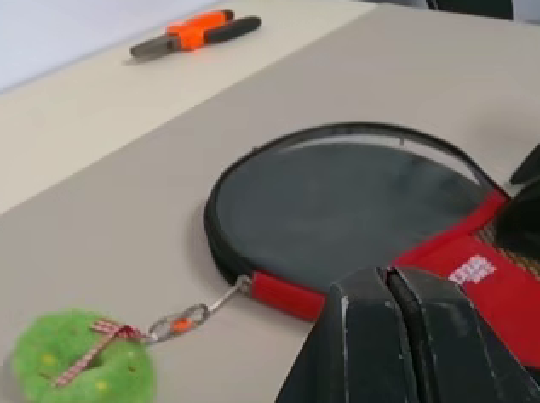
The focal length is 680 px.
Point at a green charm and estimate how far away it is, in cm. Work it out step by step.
Pixel: (113, 390)
Opposite edges: (12, 367), (152, 367)
Size in pixels = 152 − 12 = 140 px
Real size ≈ 6.7 cm
Depth = focal length × real size / size in pixels = 680 × 6.7 / 140 = 32.5 cm
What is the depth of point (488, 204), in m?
0.410
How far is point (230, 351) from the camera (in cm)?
33.6
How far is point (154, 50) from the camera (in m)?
0.730
